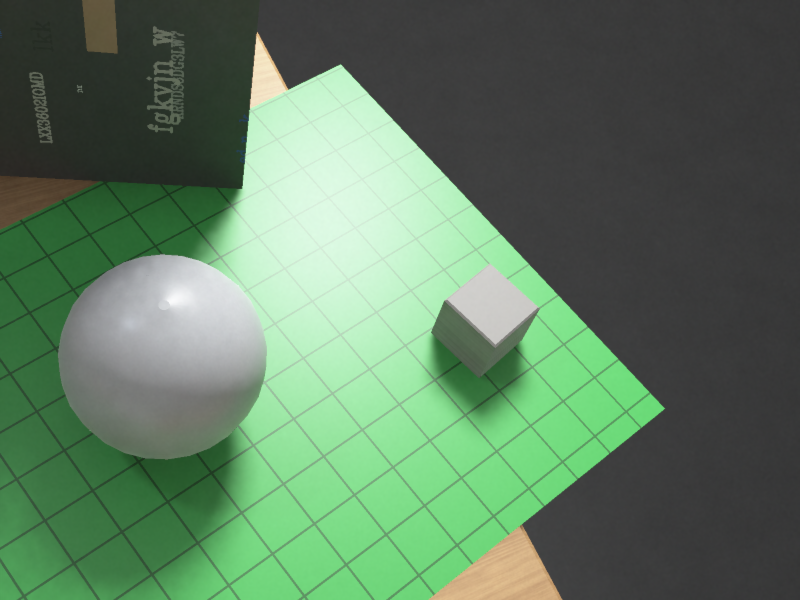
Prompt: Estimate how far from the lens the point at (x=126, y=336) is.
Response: 32.2 centimetres

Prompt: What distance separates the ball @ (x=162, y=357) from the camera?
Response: 32.2 centimetres

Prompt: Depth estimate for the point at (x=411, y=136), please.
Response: 160.6 centimetres

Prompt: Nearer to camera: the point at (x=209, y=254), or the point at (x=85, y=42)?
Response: the point at (x=85, y=42)

